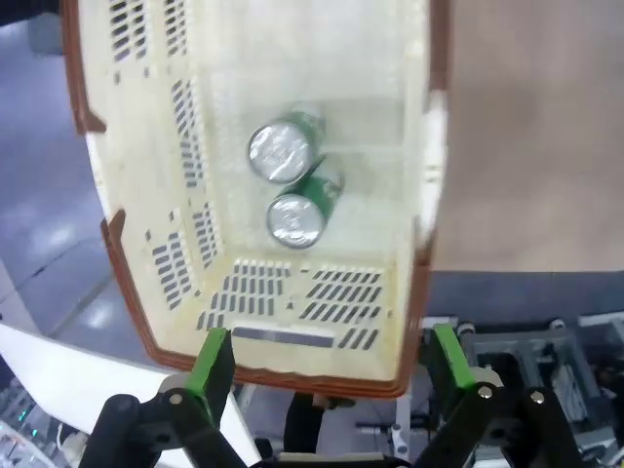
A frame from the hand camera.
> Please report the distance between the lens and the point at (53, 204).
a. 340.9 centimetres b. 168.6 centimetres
b
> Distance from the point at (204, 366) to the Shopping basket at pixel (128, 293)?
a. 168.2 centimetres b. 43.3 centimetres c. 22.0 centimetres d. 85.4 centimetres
c
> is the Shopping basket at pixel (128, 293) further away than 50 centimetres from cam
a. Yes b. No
b
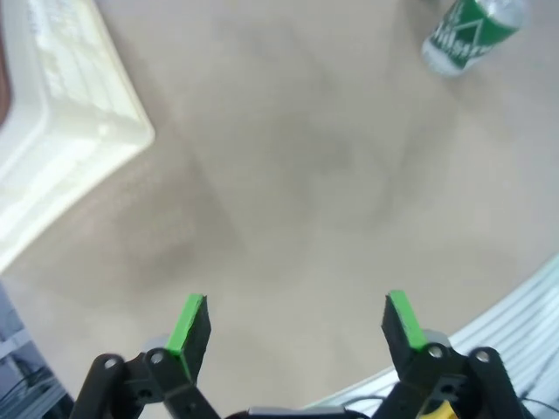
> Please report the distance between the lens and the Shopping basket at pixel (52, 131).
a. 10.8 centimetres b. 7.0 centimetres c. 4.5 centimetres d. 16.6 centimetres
d
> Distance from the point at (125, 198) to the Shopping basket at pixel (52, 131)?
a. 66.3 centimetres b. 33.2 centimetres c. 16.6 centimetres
c
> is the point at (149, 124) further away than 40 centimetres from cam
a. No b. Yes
a
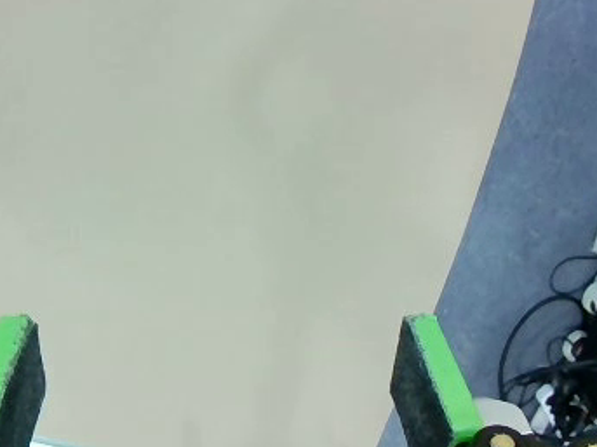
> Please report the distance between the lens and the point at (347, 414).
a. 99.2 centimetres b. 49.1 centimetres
b
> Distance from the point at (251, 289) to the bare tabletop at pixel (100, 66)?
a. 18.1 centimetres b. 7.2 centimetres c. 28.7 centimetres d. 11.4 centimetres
a
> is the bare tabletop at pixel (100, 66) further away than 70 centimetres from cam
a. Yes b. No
b
